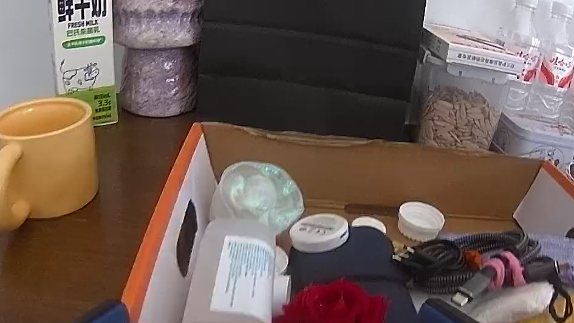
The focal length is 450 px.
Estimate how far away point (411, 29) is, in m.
0.478
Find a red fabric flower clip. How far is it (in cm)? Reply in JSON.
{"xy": [335, 312], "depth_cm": 20.7}
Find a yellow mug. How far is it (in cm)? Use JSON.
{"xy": [41, 170], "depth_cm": 32.9}
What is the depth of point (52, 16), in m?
0.442
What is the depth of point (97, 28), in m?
0.474
